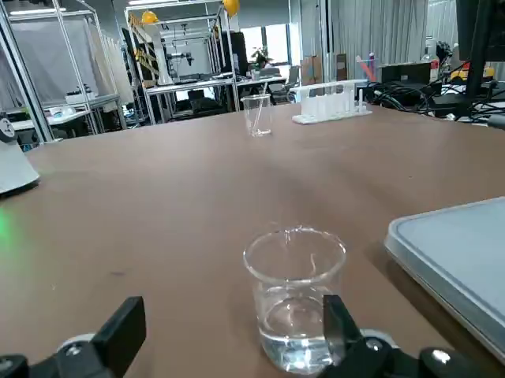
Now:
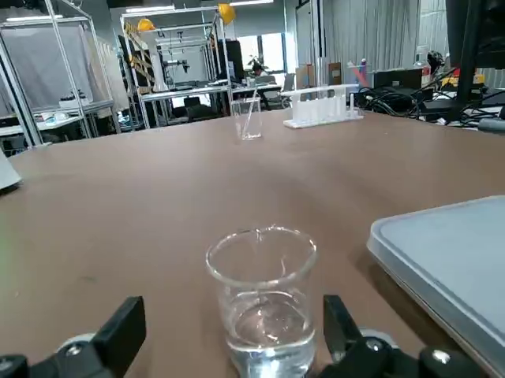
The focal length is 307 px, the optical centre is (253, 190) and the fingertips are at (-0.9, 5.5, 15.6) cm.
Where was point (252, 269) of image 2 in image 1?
[283, 266]
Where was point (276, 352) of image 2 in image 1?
[309, 342]
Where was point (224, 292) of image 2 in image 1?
[258, 287]
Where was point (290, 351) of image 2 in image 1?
[320, 342]
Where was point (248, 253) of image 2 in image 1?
[279, 252]
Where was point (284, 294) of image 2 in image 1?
[312, 290]
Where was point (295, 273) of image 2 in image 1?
[327, 273]
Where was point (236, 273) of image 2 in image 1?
[269, 270]
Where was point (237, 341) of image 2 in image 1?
[270, 332]
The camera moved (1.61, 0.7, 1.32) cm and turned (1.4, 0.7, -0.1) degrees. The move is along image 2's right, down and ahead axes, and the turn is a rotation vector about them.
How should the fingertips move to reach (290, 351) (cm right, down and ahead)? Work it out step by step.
Match in image 1: (320, 342)
Lens distortion: small
Corrected for the turn = (320, 342) rotated by (-1.4, -0.7, 0.1) degrees = (317, 351)
Shift in x = 317 - 290 = 27 px
Pixels from centre = 317 - 253 = 64 px
Depth = (focal length · move right - pixels from centre · move ahead) / shift = (307 · 1.61 - 64 · 1.32) / 27 = (494.27 - 84.48) / 27 = 409.79 / 27 = 15.2 cm
Right of the camera = (x - centre x) · depth / focal length = (290 - 253) · 15.2 / 307 = 1.8 cm
Down from the camera = (y - centre y) · depth / focal length = (351 - 190) · 15.2 / 307 = 8.0 cm
From the fingertips = (right, down, depth) - fingertips = (1.8, 8.0, 15.2) - (-0.9, 5.5, 15.6) = (2.7, 2.5, -0.4) cm
Between the fingers? no
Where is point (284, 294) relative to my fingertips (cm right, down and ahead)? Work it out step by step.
Match in image 1: (312, 290)
Lens distortion: small
Corrected for the turn = (312, 290) rotated by (-1.4, -0.7, 0.1) degrees = (308, 298)
Shift in x = 308 - 284 = 24 px
Pixels from centre = 308 - 253 = 55 px
Depth = (focal length · move right - pixels from centre · move ahead) / shift = (307 · 1.61 - 55 · 1.32) / 24 = (494.27 - 72.6) / 24 = 421.67 / 24 = 17.6 cm
Right of the camera = (x - centre x) · depth / focal length = (284 - 253) · 17.6 / 307 = 1.8 cm
Down from the camera = (y - centre y) · depth / focal length = (294 - 190) · 17.6 / 307 = 6.0 cm
From the fingertips = (right, down, depth) - fingertips = (1.8, 6.0, 17.6) - (-0.9, 5.5, 15.6) = (2.7, 0.5, 2.0) cm
Between the fingers? no
